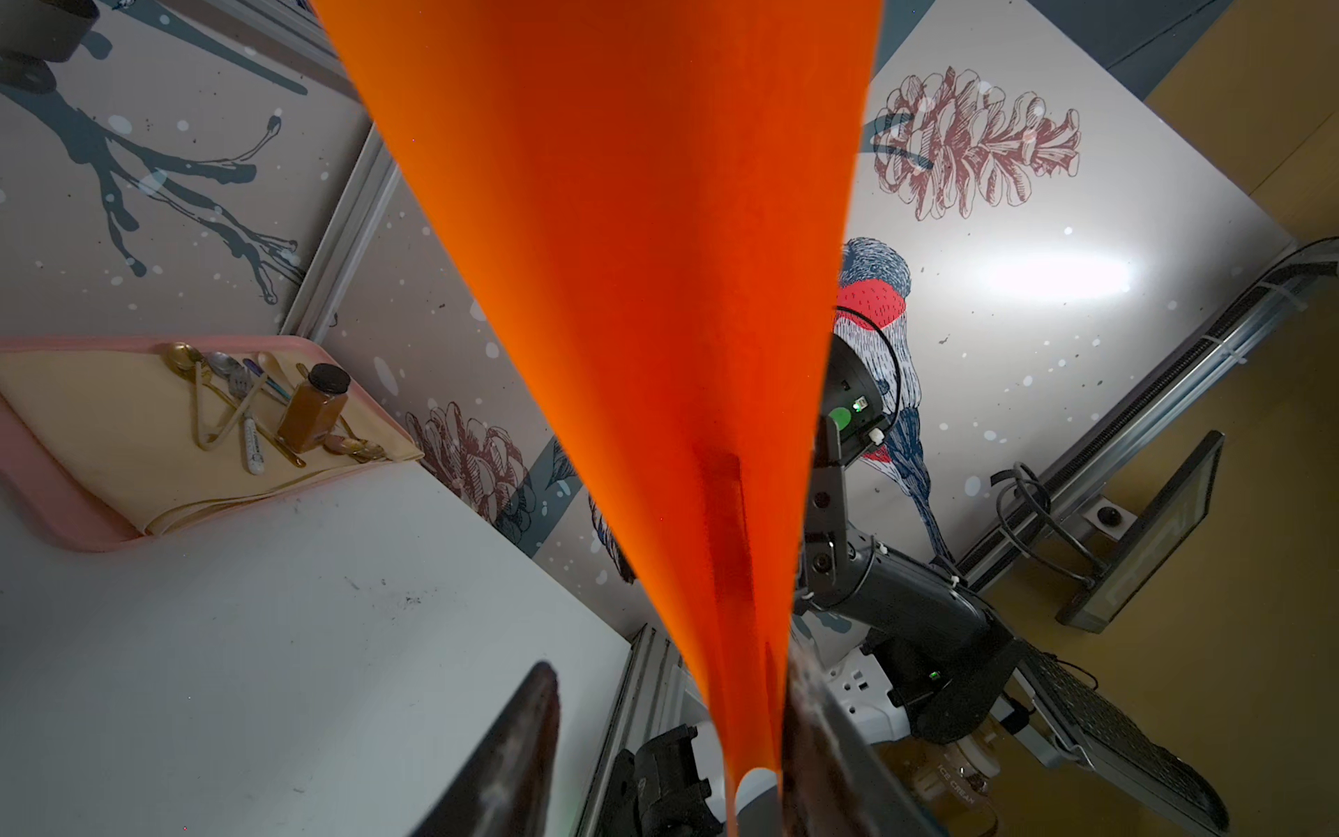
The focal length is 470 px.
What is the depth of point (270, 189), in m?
0.635
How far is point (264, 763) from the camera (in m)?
0.372
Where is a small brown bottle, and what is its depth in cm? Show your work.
Pixel: (323, 393)
Endpoints: (294, 450), (335, 366)
Apparent span = sqrt((335 - 294)**2 + (450 - 366)**2) = 93 px
True span ~ 11.5 cm
Distance from the camera = focal length * true span / apparent span = 470 * 11.5 / 93 = 58.1 cm
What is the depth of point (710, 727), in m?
0.673
